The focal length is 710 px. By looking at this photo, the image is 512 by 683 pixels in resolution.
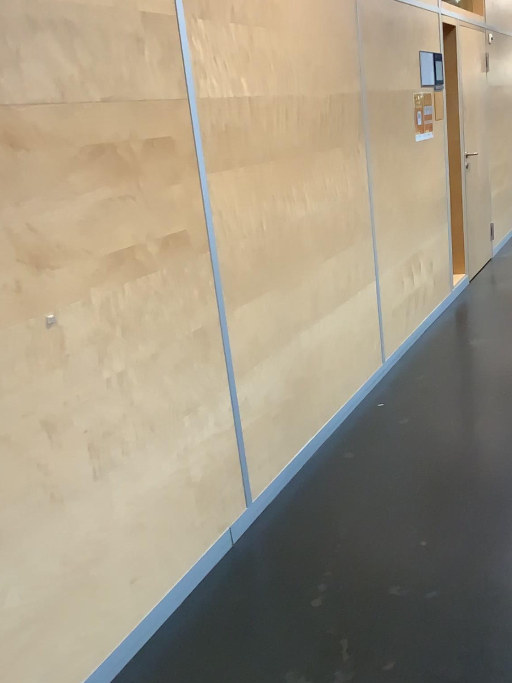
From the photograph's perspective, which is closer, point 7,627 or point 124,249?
point 7,627

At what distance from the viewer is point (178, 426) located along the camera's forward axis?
2.30 meters

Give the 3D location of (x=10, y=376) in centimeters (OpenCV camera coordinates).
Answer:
(-57, 8, 168)

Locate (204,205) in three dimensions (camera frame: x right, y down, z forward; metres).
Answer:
(-0.17, -0.46, 2.39)

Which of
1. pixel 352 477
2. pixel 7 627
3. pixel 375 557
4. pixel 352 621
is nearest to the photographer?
pixel 7 627

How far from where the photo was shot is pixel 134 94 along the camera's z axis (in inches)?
80.1

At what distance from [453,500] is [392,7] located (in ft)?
9.25

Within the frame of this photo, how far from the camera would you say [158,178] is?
2150 millimetres

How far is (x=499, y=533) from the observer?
7.96ft

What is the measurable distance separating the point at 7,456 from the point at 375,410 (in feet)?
7.40

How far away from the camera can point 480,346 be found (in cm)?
423

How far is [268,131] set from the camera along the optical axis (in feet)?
9.08

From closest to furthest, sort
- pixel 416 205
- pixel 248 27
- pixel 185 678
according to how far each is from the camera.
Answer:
pixel 185 678, pixel 248 27, pixel 416 205

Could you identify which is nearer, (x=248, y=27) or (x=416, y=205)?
(x=248, y=27)

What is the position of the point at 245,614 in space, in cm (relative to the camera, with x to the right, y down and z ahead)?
(-3, 83, 220)

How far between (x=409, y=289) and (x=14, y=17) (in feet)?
10.6

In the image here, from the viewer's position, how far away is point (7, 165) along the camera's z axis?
164 cm

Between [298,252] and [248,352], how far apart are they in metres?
0.58

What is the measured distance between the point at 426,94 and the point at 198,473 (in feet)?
10.9

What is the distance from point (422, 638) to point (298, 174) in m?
1.85

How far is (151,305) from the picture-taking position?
7.05 feet

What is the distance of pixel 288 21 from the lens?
2877 millimetres

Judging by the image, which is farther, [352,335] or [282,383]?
[352,335]
